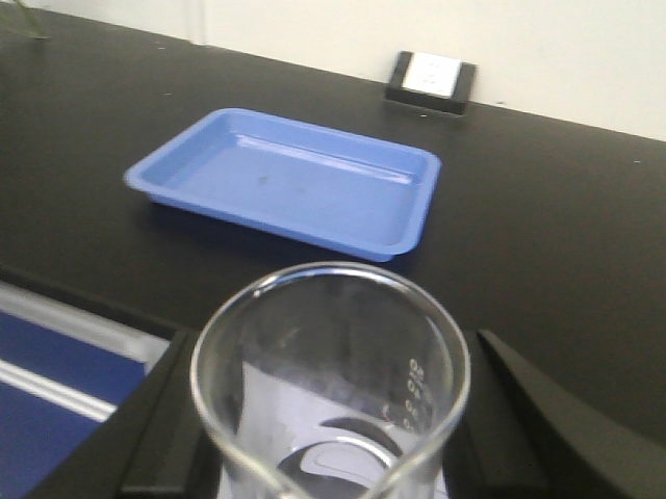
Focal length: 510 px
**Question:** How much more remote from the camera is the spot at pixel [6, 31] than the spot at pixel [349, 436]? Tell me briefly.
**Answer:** It's 87.7 cm farther away.

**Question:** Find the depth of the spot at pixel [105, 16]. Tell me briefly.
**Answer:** The depth is 114.1 cm.

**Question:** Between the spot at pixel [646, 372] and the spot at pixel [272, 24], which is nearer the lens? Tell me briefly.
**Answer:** The spot at pixel [646, 372].

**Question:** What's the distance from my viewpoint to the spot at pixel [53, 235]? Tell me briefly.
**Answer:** 50.5 cm.

